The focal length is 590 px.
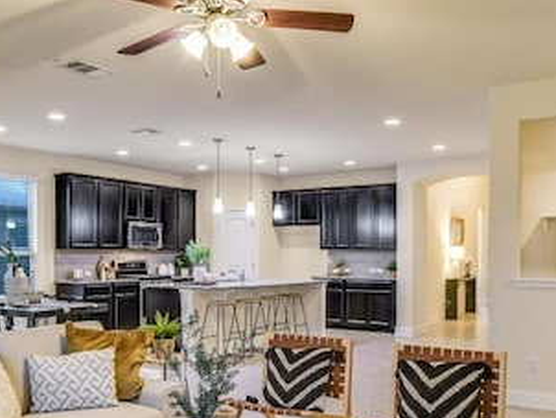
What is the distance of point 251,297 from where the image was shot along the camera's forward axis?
765 cm

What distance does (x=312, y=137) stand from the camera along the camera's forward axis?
736 cm

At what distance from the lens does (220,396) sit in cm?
238

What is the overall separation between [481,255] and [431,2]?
34.7 ft

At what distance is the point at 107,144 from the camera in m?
7.64

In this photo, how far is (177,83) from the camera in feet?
16.7

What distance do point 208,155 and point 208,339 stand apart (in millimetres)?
2795

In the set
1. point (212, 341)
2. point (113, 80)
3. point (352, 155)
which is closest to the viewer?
point (113, 80)

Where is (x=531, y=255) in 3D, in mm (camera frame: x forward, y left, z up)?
(6019, -2511, -481)

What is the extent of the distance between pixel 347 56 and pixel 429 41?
59 centimetres

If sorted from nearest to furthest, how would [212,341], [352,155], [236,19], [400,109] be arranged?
[236,19] < [400,109] < [212,341] < [352,155]

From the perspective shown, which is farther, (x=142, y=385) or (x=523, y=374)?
(x=523, y=374)

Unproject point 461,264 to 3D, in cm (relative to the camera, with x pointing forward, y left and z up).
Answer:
(1196, -364, -114)

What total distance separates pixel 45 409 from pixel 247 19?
2.28 m

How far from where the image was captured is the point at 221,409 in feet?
8.51

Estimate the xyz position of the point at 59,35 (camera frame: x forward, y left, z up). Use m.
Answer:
(3.93, 1.44, 1.13)

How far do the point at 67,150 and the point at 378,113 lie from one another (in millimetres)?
4269

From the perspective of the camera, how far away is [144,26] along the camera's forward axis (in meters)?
3.85

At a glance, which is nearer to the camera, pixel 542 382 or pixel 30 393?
pixel 30 393

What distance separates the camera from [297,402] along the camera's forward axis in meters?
3.67

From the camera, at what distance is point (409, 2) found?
3.50 m

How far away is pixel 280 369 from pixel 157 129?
3.90 metres

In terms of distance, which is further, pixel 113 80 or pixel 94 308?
pixel 94 308
